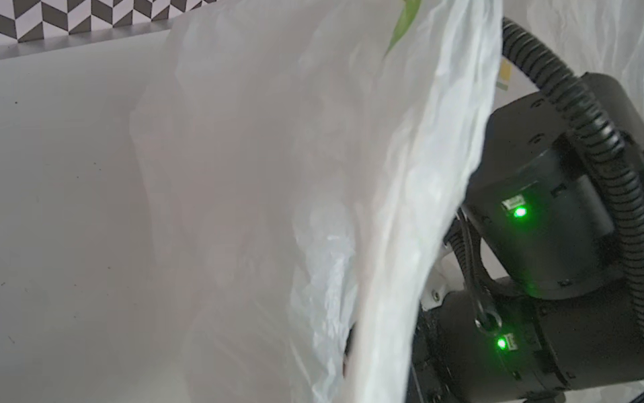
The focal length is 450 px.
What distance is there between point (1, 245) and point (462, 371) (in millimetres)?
311

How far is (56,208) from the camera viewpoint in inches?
13.60

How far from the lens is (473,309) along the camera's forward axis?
8.46 inches

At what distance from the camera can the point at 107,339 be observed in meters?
0.31

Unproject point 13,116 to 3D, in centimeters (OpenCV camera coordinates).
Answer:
(-26.4, -6.8, 37.9)

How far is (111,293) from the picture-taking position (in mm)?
324

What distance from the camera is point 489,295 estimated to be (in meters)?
0.21

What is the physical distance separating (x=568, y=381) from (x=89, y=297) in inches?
11.61

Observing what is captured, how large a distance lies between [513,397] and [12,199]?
0.36m

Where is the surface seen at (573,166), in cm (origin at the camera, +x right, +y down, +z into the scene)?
(8.8, -1.2, 15.8)

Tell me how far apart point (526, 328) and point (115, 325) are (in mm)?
260

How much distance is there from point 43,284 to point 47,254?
0.90 inches

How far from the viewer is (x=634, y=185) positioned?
14.3cm

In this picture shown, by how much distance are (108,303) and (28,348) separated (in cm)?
5.3

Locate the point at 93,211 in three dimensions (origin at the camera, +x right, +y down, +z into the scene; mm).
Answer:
(-182, 8, 357)

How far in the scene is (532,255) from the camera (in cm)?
17.3

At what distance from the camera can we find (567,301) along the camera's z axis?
0.19 m

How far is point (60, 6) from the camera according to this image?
0.44m
